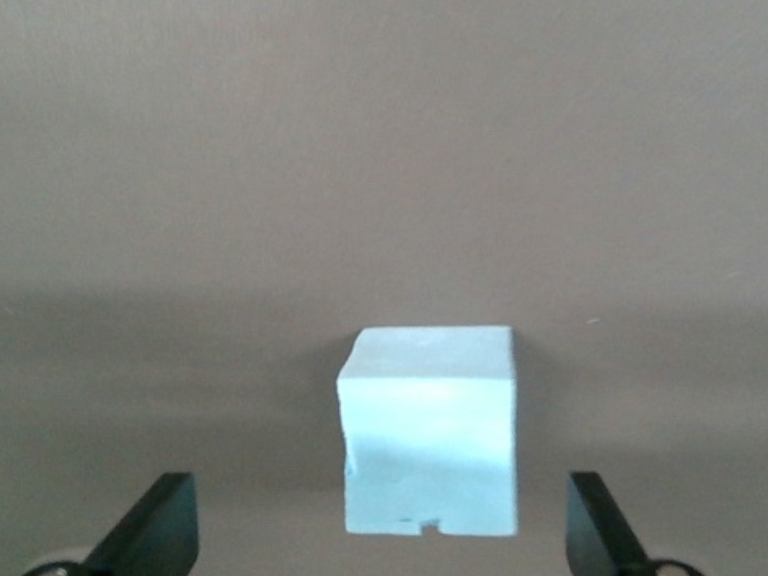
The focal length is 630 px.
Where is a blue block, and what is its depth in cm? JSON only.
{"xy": [426, 392], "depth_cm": 21.8}
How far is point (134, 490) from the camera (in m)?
0.29
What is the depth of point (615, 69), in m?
0.24
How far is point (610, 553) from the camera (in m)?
0.12
